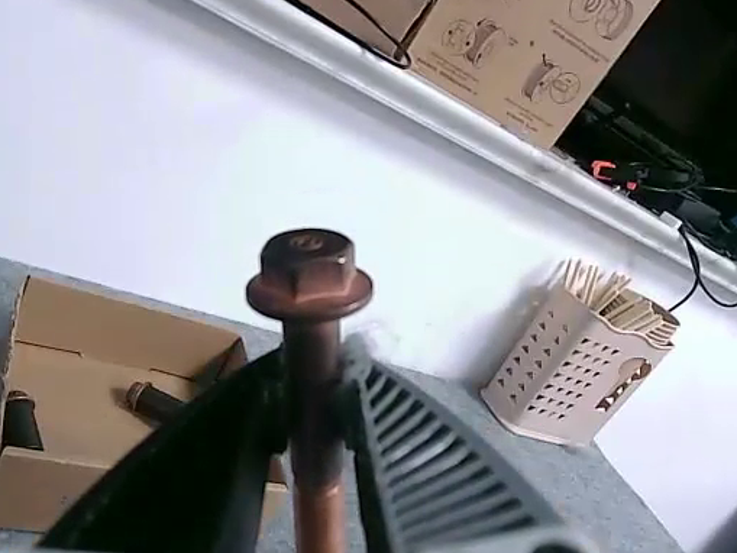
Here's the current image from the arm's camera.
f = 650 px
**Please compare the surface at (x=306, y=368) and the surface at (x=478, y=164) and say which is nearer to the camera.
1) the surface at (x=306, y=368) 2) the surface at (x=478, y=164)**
1)

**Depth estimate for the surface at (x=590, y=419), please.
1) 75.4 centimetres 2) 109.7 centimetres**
1)

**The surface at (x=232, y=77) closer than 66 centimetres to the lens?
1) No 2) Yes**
2)

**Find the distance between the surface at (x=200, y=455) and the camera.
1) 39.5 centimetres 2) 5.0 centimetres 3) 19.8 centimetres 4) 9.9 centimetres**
4)

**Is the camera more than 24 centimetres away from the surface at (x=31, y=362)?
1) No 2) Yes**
2)

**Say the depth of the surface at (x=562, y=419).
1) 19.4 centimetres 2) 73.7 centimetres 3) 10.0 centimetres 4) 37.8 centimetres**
2)

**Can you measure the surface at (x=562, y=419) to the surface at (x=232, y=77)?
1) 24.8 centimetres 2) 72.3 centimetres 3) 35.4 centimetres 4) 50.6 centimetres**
4)

